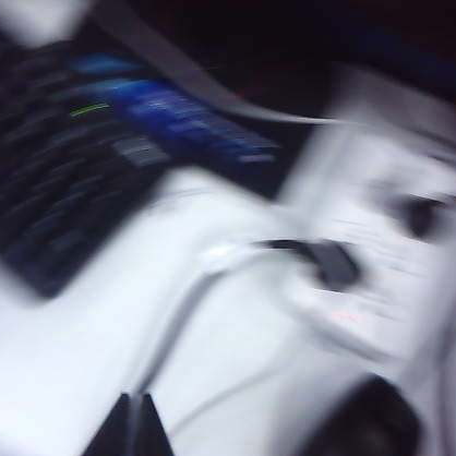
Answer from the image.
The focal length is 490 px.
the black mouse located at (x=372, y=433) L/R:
Right
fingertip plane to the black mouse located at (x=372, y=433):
5 inches
